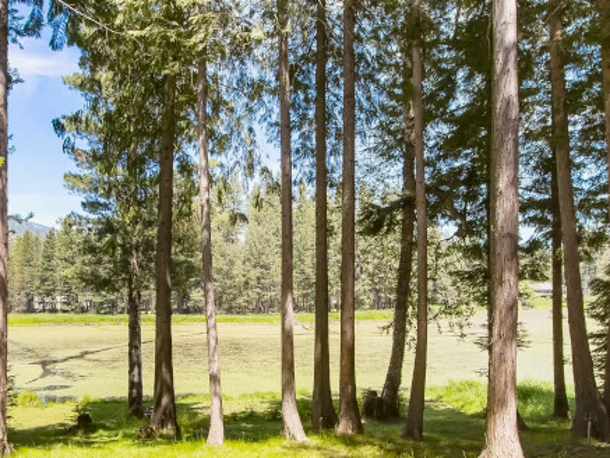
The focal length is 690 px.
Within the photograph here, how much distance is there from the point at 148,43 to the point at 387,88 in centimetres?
501

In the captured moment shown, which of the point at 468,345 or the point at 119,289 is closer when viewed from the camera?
the point at 119,289

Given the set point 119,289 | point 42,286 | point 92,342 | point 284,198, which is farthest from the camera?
point 42,286

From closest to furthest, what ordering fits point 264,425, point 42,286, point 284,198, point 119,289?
point 284,198, point 264,425, point 119,289, point 42,286

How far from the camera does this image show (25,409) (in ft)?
51.9

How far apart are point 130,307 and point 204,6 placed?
7.59 m

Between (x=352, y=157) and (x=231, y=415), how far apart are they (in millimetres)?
6640

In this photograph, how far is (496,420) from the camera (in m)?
7.49

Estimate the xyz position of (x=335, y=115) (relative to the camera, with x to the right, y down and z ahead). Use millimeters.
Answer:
(566, -2195, 13735)

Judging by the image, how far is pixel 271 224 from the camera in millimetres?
47166

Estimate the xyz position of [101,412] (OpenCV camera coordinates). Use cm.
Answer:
(-471, 424, 1539)

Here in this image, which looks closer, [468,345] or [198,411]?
[198,411]

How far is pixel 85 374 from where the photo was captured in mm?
23275

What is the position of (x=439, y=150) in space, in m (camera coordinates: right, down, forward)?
(2.62, -1.54, 14.13)

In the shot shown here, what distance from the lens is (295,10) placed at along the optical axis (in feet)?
36.2

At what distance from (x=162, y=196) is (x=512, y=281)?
667cm

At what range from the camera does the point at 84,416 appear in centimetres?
1308

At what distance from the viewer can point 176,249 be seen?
16.6 metres

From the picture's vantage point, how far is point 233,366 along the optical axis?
2505cm

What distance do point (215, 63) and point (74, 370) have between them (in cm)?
1636

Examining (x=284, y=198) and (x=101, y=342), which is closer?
(x=284, y=198)

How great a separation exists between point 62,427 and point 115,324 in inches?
1096

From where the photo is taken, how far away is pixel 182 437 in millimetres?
11698
